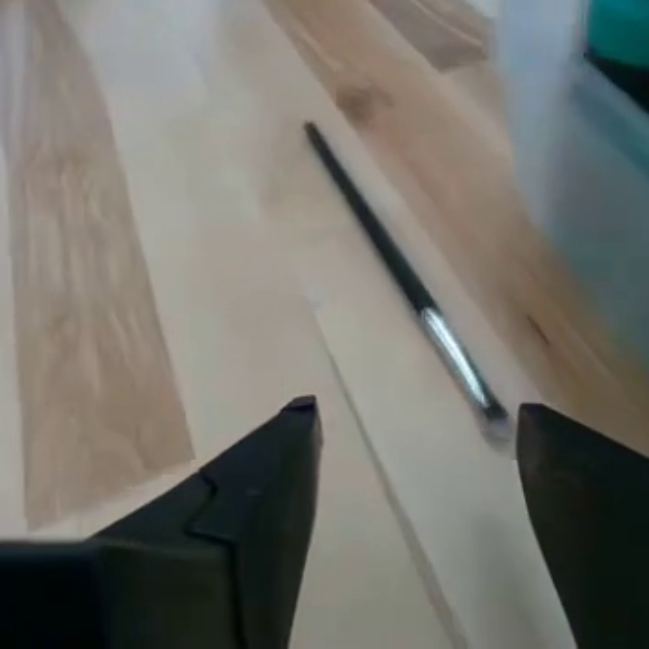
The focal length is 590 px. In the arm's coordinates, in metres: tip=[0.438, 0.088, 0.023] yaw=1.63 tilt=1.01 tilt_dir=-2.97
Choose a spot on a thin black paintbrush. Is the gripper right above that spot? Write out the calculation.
Thin black paintbrush: at (431, 320)
Going straight down, the gripper lands at: (439, 499)
Error right in the picture ≈ 0.001 m
Error up in the picture ≈ 0.052 m
Picture right, in the arm's axes = (cos(yaw), sin(yaw)) = (cos(1.63), sin(1.63)) = (-0.059, 0.998)
Picture up, in the arm's axes = (-sin(yaw), cos(yaw)) = (-0.998, -0.059)
Move = error right * picture right + error up * picture up = 0.001 * (-0.059, 0.998) + 0.052 * (-0.998, -0.059) = (-0.052, -0.002) m
Goal = tip + move = (0.438, 0.088) + (-0.052, -0.002) = (0.386, 0.086) m
Length of the move = sqrt((-0.052)^2 + (-0.002)^2) = 0.052 m
Lined up (within 0.02 m)? 0.052 >= 0.02, so no
